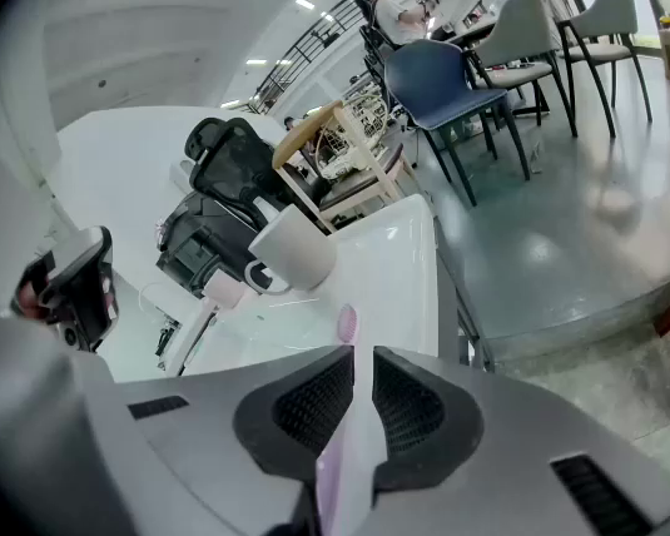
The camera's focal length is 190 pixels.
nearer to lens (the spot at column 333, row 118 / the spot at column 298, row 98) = spot at column 333, row 118
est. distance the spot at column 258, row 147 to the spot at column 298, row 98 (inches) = 217.0
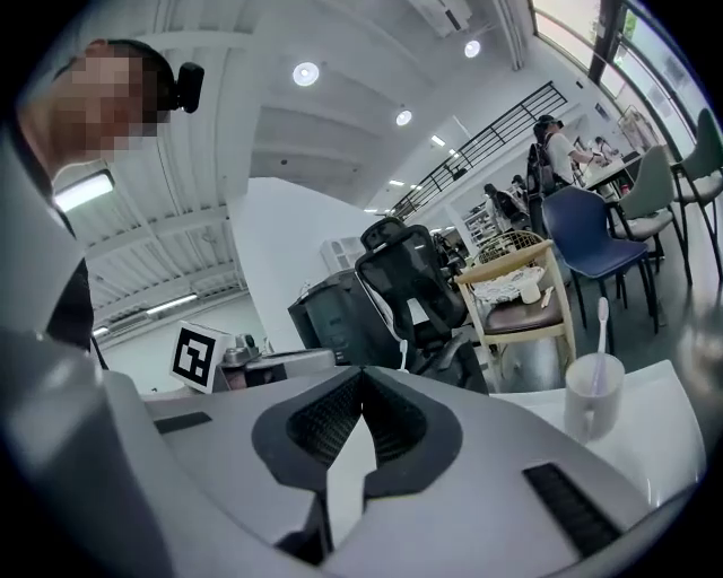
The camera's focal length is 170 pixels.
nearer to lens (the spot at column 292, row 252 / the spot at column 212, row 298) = spot at column 292, row 252
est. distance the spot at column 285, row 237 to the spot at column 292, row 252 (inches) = 11.1
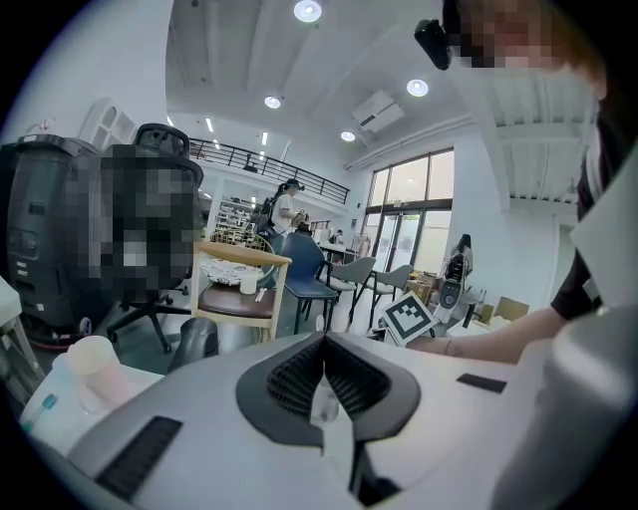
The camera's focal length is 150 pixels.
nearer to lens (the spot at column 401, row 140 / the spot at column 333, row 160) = spot at column 401, row 140
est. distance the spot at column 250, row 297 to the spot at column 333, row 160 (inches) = 264.8
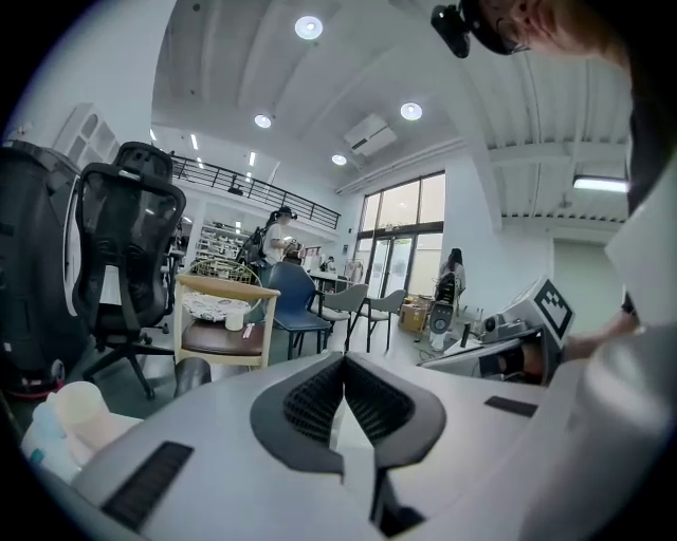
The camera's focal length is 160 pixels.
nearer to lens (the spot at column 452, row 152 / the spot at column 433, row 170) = spot at column 452, row 152
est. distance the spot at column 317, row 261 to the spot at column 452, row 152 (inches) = 224.0
